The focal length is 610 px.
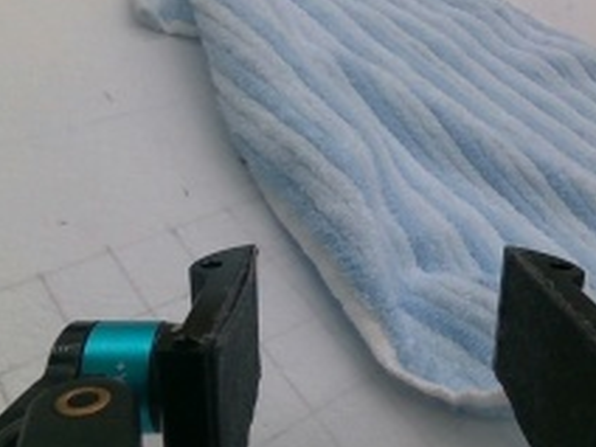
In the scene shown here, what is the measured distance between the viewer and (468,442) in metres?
0.151

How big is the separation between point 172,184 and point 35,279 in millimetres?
55

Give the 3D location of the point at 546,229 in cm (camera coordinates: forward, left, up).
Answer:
(21.7, -9.0, -0.2)

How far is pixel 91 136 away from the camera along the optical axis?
0.210m

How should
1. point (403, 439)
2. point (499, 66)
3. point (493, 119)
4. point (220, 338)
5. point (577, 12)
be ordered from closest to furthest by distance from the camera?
point (220, 338) < point (403, 439) < point (493, 119) < point (499, 66) < point (577, 12)

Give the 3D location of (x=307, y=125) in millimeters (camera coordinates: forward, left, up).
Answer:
(212, -4, 33)

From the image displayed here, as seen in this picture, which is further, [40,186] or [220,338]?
[40,186]

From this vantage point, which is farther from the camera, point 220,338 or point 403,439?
point 403,439

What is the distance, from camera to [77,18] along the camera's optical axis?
0.861ft

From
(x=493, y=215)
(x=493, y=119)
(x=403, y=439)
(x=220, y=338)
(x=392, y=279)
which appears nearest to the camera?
(x=220, y=338)

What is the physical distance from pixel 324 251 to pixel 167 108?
8.9 cm

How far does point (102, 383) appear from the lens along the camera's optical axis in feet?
0.230

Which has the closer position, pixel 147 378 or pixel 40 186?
pixel 147 378

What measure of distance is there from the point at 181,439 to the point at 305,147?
0.464 ft

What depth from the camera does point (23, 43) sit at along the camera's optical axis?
243 mm

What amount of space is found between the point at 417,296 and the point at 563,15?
0.930ft

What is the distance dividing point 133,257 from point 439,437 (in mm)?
97

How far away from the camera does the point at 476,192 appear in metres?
0.224

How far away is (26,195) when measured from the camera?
185 millimetres

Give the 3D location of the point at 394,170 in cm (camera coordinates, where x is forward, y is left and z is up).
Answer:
(22.2, -3.5, 1.9)

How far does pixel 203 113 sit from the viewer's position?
232 mm

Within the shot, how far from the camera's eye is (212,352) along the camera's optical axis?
72 mm

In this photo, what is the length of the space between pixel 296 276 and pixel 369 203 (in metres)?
0.035
